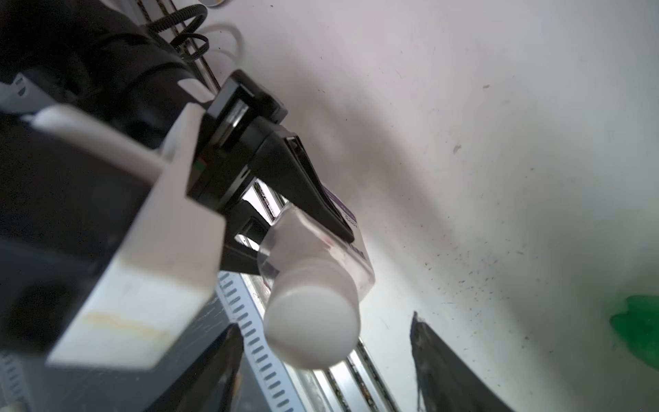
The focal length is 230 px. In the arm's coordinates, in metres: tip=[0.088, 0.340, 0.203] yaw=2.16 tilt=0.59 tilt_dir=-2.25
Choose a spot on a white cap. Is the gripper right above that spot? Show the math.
White cap: at (312, 309)
Going straight down, the gripper lands at: (329, 335)
Offset right in the picture: about -0.005 m
Offset up in the picture: about 0.013 m
Picture right, in the arm's axes = (cos(yaw), sin(yaw)) = (cos(2.16), sin(2.16)) = (-0.556, 0.831)
Picture up, in the arm's axes = (-sin(yaw), cos(yaw)) = (-0.831, -0.556)
Move = offset right * picture right + offset up * picture up = -0.005 * (-0.556, 0.831) + 0.013 * (-0.831, -0.556) = (-0.008, -0.011) m
Target = tip + move = (0.088, 0.340) + (-0.008, -0.011) = (0.080, 0.329) m
Distance to move = sqrt((-0.008)^2 + (-0.011)^2) = 0.014 m
Lined up (within 0.02 m)? 0.014 < 0.02, so yes
